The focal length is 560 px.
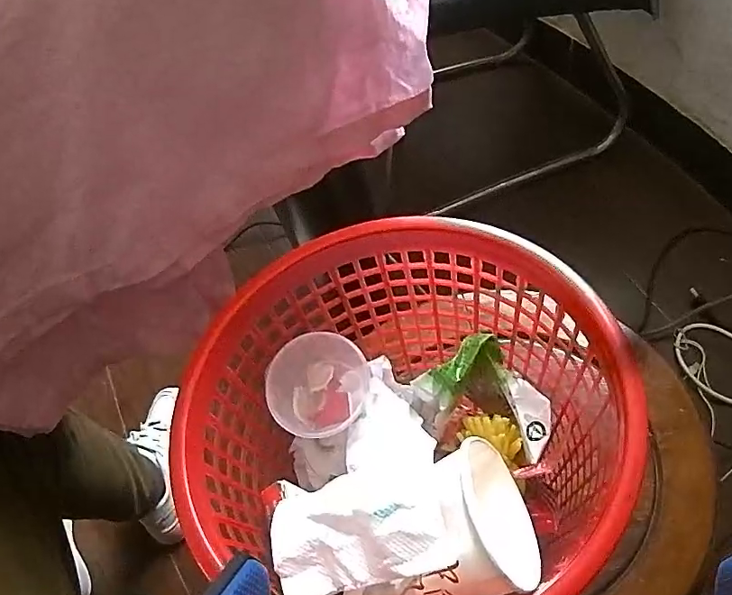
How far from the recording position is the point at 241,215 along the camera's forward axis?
0.32 m

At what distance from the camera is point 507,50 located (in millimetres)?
1308

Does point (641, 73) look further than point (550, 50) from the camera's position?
No

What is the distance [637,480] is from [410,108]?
10.65 inches

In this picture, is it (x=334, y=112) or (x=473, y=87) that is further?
(x=473, y=87)

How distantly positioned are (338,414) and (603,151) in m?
0.96

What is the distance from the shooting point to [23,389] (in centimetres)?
34.0

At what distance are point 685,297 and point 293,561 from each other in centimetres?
85.1

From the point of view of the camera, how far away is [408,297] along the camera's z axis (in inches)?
12.22

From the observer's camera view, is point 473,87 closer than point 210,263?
No

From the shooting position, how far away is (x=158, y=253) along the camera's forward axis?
0.30 m

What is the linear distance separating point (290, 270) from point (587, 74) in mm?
1119

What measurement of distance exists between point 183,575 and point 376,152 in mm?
721

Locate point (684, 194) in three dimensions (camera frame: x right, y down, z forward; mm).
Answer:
(609, -229, 957)

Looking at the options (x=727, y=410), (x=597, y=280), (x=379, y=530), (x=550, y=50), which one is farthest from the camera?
(x=550, y=50)

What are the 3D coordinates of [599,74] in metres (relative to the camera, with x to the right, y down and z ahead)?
(0.482, -0.519, 1.093)

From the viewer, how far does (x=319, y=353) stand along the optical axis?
30.3 cm

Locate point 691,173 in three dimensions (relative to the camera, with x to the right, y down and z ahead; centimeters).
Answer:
(63.7, -28.0, 97.2)

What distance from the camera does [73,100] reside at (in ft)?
0.75

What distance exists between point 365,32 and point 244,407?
8.54 inches

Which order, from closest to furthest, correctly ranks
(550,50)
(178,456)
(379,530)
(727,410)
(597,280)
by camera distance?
(379,530), (178,456), (727,410), (597,280), (550,50)

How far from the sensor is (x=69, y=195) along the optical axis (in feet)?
0.85

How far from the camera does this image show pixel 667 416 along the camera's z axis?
36.1cm
